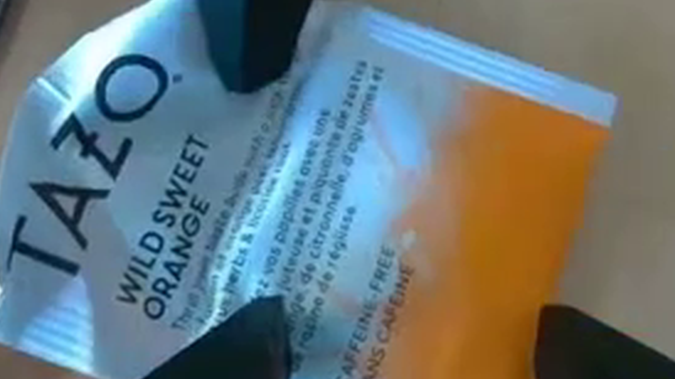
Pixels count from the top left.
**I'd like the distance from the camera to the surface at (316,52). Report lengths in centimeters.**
~11.7 cm

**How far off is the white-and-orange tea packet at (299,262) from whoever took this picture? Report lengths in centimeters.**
~10.8 cm

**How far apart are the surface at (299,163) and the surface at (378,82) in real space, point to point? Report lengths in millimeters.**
~17 mm

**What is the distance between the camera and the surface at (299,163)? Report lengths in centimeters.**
~11.2 cm

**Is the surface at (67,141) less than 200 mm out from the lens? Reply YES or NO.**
YES

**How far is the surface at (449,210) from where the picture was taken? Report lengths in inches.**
~4.4 in

